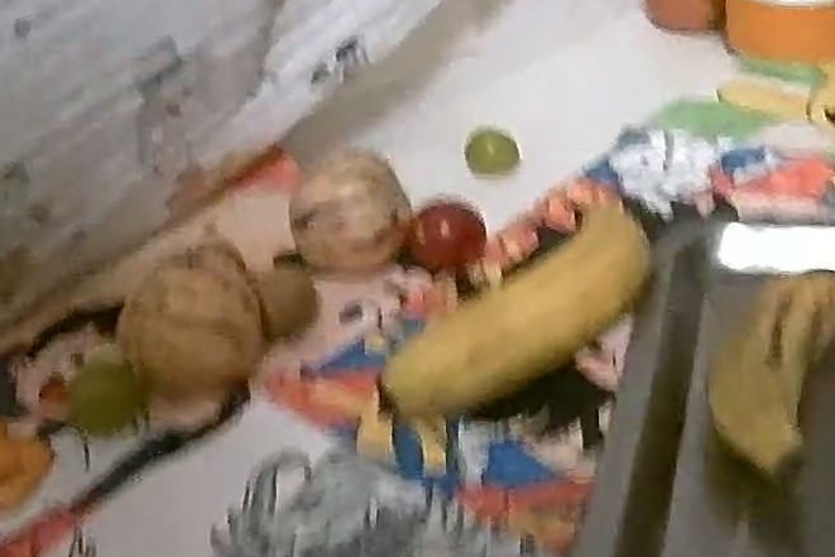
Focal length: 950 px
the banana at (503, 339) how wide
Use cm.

Approx. 3 centimeters

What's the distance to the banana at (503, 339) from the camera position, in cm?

Approx. 30 centimeters

